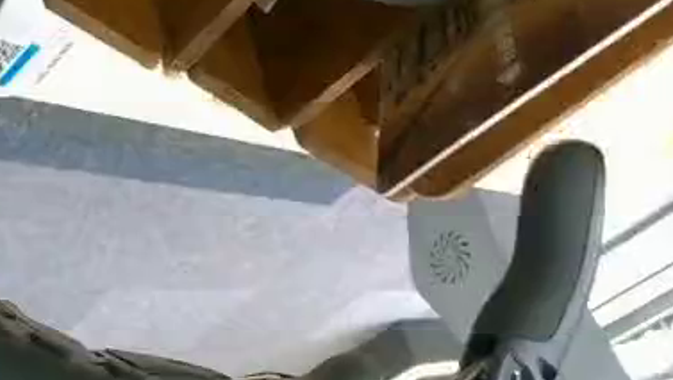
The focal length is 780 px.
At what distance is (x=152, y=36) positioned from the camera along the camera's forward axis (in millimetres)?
152

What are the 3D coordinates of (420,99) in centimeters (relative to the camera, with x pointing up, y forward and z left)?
(1.5, 13.0, -1.4)

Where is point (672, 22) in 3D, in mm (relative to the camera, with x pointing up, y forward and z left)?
(31, 135, -62)

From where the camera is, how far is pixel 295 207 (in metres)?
2.281

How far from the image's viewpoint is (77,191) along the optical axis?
1941mm

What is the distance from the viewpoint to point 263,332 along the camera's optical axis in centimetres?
314.2

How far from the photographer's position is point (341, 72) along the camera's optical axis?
15.1 centimetres

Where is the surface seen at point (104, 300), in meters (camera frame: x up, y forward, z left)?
(-0.336, 2.511, 0.694)

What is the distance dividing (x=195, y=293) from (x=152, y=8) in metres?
2.544

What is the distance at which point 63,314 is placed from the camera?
2.522 meters

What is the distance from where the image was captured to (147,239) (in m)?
2.236

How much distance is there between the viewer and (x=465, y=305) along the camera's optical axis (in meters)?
1.310

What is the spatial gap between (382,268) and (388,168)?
2.801 m

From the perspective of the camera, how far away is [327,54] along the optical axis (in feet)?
0.506

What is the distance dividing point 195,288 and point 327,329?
2.899ft
